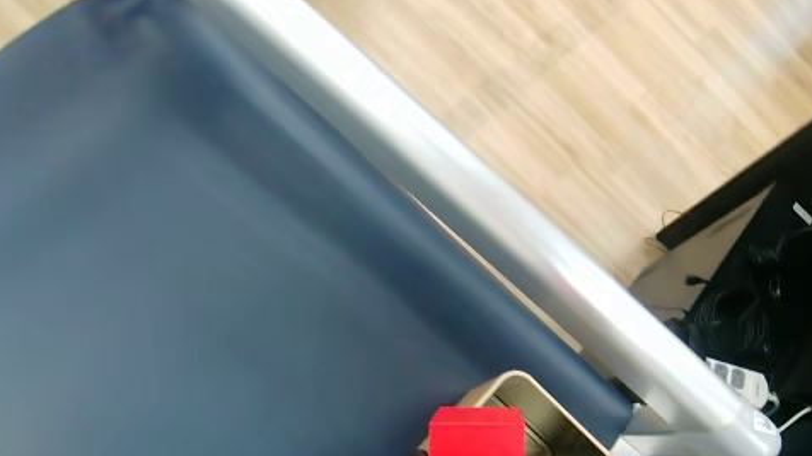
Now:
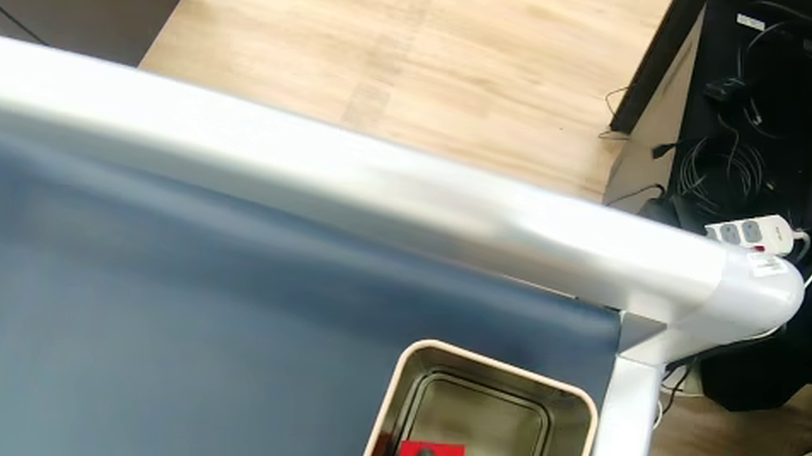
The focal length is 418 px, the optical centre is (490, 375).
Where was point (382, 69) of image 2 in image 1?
[491, 96]
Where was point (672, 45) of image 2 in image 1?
[735, 200]
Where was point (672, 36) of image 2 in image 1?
[738, 193]
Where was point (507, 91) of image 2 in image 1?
[586, 166]
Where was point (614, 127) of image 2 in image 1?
[660, 238]
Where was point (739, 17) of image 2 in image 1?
[795, 206]
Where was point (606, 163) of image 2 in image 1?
[640, 262]
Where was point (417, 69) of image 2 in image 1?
[520, 111]
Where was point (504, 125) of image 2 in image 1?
[571, 192]
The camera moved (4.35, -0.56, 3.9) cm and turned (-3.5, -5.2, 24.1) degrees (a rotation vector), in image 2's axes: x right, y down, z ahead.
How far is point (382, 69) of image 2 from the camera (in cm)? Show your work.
Match in image 1: (491, 96)
Lens distortion: small
With the camera's turn undone = (491, 96) rotated by (3.5, 5.2, -24.1) degrees = (405, 78)
Shift in x = 405 − 382 = 23 px
Pixels from centre = 405 − 490 = -85 px
Depth = (focal length × move right − pixels from centre × move ahead) ÷ shift = (418 × 4.35 − (-85) × 3.9) ÷ 23 = (1818.3 − (-331.5)) ÷ 23 = 2149.8 ÷ 23 = 93.5 cm
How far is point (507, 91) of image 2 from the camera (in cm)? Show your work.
Match in image 1: (586, 166)
Lens distortion: small
With the camera's turn undone = (586, 166) rotated by (3.5, 5.2, -24.1) degrees = (525, 100)
Shift in x = 525 − 507 = 18 px
Pixels from centre = 525 − 490 = 35 px
Depth = (focal length × move right − pixels from centre × move ahead) ÷ shift = (418 × 4.35 − 35 × 3.9) ÷ 18 = (1818.3 − 136.5) ÷ 18 = 1681.8 ÷ 18 = 93.4 cm
